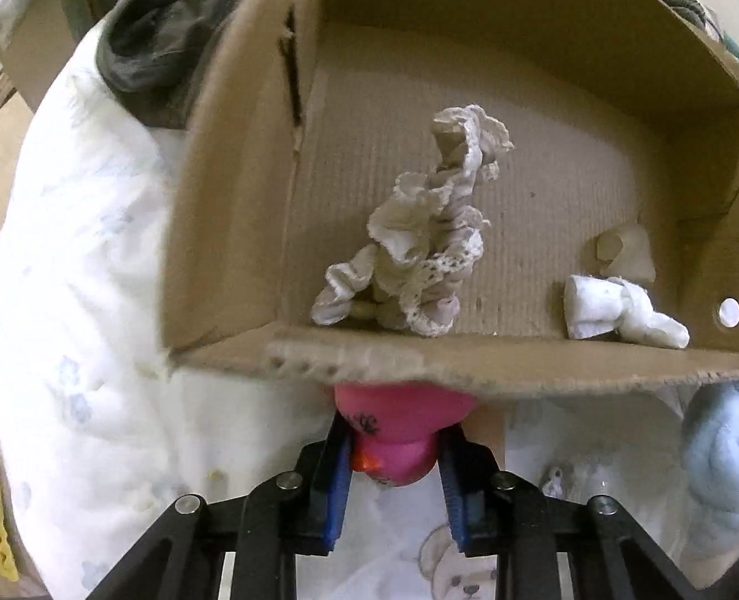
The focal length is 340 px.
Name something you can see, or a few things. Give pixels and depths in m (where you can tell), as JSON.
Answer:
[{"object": "light blue fluffy cloth", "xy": [732, 443]}, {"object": "white rolled cloth", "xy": [615, 311], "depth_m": 0.146}, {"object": "dark green garment", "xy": [171, 42]}, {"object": "beige lace cloth", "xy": [427, 231]}, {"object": "white floral duvet", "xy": [82, 281]}, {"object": "pink soft toy", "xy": [399, 425], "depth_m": 0.089}]

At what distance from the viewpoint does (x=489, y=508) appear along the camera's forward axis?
0.215 ft

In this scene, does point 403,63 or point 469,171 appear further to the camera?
point 403,63

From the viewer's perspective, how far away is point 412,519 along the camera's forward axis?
0.389 ft

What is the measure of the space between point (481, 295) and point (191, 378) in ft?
0.427

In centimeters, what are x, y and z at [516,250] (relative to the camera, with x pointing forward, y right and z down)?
(15.6, 7.2, -2.5)

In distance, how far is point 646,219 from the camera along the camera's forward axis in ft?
0.572

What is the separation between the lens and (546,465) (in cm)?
13.2

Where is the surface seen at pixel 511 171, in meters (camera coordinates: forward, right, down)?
(0.160, 0.073, -0.069)

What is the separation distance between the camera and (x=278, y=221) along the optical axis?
12.4 centimetres

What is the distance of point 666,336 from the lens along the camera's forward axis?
5.09 inches

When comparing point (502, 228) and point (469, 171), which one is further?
point (502, 228)

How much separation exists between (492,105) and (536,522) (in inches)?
7.59

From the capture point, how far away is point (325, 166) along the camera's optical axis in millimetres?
147

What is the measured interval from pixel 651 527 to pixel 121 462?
0.301 metres

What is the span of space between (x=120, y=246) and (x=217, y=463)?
10.7 centimetres

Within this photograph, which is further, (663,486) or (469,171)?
(663,486)

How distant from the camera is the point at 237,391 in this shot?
0.396 ft
